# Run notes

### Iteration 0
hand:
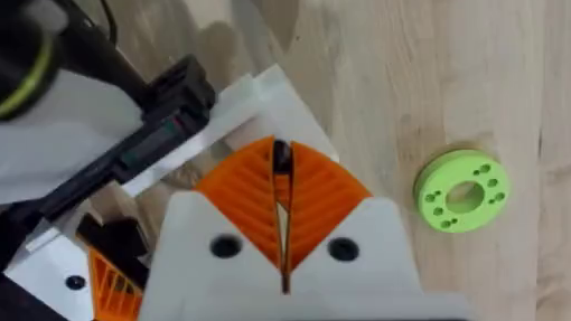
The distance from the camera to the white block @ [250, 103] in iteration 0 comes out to 17.4 cm.

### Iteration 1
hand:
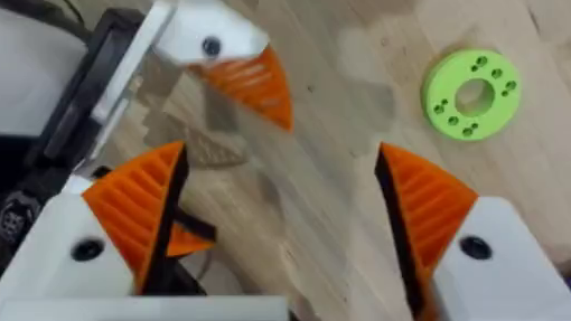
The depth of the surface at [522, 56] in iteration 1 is 40.0 cm.

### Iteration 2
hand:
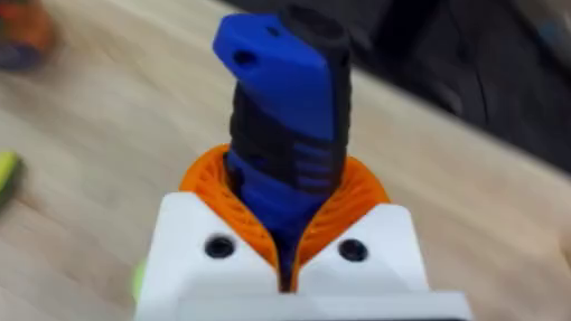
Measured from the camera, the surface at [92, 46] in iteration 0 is 16.0 cm away.
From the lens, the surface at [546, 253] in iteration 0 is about 47.7 cm away.
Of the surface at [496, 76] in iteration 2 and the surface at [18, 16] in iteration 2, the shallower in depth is the surface at [18, 16] in iteration 2.
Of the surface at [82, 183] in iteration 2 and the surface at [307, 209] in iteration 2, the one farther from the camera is the surface at [82, 183] in iteration 2.
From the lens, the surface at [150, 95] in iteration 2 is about 60.4 cm away.
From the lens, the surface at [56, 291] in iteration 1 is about 10.5 cm away.
